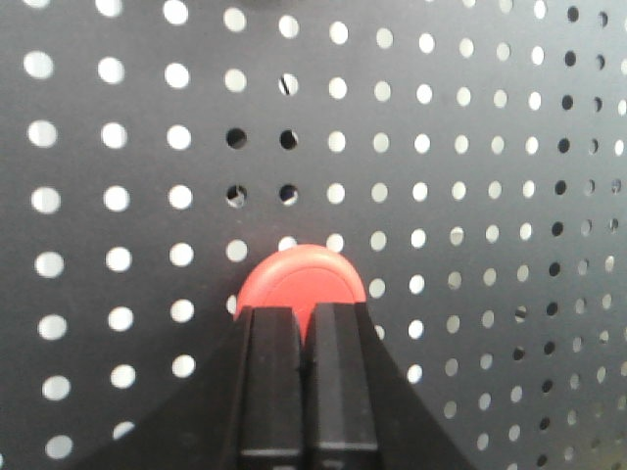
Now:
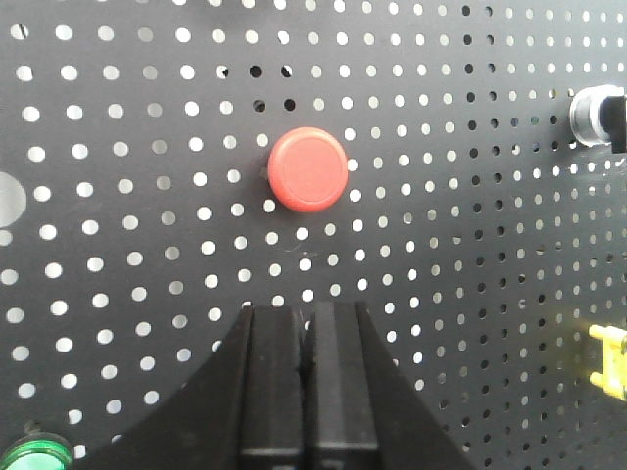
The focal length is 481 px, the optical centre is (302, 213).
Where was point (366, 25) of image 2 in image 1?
[423, 72]
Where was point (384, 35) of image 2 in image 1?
[448, 89]
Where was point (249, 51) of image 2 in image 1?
[229, 104]
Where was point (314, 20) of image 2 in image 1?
[343, 58]
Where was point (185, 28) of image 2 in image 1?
[116, 60]
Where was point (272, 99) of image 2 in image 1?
[260, 183]
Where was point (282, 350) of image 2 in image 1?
on the gripper
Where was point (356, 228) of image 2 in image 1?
hidden
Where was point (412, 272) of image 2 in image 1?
hidden
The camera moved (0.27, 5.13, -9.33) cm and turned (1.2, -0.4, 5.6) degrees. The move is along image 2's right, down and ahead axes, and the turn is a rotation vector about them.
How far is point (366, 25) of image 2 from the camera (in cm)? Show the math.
In image 1: (423, 72)
Lens distortion: small
With the camera's turn undone = (423, 72) rotated by (-1.2, 0.4, -5.6) degrees = (412, 71)
Shift in x = 412 − 366 = 46 px
Pixels from centre = 412 − 302 = 110 px
Depth = (focal length × move right − pixels from centre × move ahead) ÷ shift = (481 × 0.27 − 110 × (-9.33)) ÷ 46 = (129.87 − (-1026.3)) ÷ 46 = 1156.17 ÷ 46 = 25.1 cm
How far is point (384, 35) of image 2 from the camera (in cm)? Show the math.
In image 1: (448, 89)
Lens distortion: small
With the camera's turn undone = (448, 89) rotated by (-1.2, 0.4, -5.6) degrees = (439, 86)
Shift in x = 439 − 384 = 55 px
Pixels from centre = 439 − 302 = 137 px
Depth = (focal length × move right − pixels from centre × move ahead) ÷ shift = (481 × 0.27 − 137 × (-9.33)) ÷ 55 = (129.87 − (-1278.21)) ÷ 55 = 1408.08 ÷ 55 = 25.6 cm
